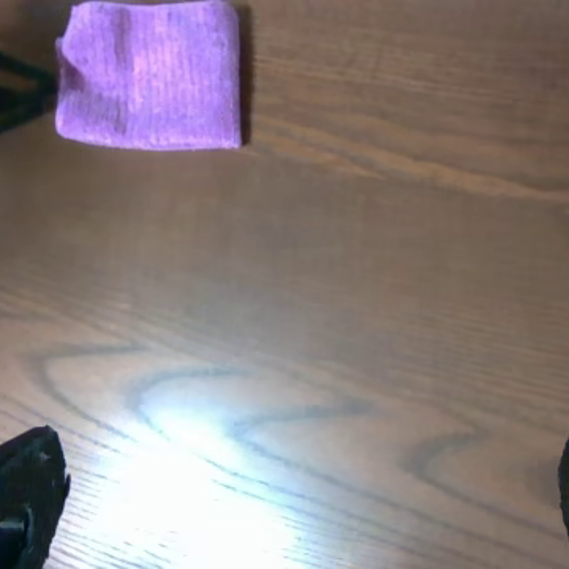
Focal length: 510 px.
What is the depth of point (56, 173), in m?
0.47
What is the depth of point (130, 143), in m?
0.43
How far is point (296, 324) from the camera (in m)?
0.41
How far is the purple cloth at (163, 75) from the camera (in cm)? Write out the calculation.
Real size ≈ 14.6 cm
Edge pixels: (60, 77), (237, 74)
Size in the image = √((237 − 60)² + (77 − 74)²) = 177 px
Depth = focal length × real size ÷ size in the image = 510 × 14.6 ÷ 177 = 42.1 cm
